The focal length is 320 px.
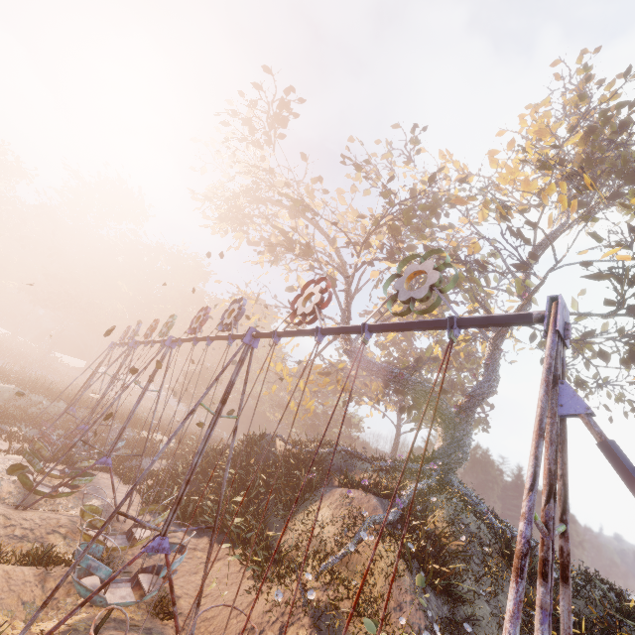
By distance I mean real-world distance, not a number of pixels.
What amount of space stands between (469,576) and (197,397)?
38792mm

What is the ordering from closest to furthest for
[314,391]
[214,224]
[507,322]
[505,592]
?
[507,322] → [505,592] → [214,224] → [314,391]

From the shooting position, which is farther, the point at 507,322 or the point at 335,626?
the point at 335,626

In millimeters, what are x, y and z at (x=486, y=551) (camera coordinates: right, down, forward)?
(6385, 8820, 11984)

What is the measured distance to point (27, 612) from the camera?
614cm

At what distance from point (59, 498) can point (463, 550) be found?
14919mm

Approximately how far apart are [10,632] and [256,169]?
23.5 metres

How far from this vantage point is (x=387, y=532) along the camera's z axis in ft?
36.1

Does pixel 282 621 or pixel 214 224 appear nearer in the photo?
pixel 282 621

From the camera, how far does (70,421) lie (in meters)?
24.0

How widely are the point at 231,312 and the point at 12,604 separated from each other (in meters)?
7.36

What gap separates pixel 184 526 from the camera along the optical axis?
12.4 m

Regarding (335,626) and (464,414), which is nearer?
(335,626)

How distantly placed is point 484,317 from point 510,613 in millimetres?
2636

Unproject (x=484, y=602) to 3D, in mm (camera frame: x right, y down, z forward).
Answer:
(5216, 8900, 9906)

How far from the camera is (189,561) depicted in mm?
10406

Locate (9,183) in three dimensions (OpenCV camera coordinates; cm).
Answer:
(-5391, -2353, 5556)

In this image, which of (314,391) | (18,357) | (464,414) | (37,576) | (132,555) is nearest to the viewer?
(37,576)

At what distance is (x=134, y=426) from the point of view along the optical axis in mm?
25000

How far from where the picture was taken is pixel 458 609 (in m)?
9.34

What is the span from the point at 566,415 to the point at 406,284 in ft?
8.77

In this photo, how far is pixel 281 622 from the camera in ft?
25.2

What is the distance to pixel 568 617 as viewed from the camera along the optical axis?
2609mm
